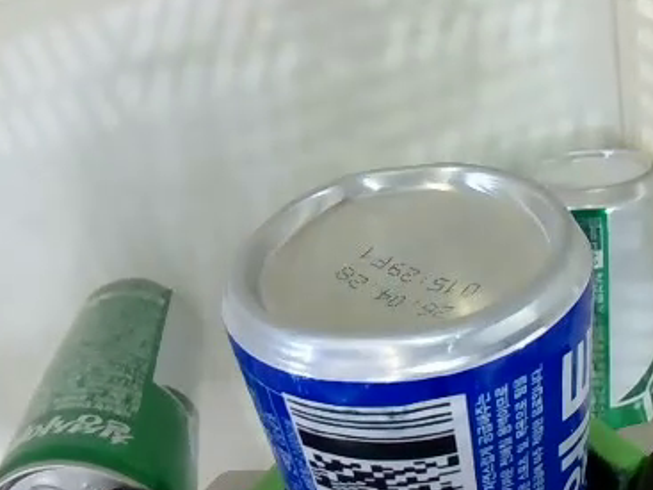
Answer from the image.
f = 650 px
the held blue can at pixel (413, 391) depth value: 8 centimeters.
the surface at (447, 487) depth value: 9 centimeters.
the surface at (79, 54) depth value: 22 centimeters.
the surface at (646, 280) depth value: 20 centimeters.
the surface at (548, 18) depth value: 21 centimeters.
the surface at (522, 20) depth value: 21 centimeters.
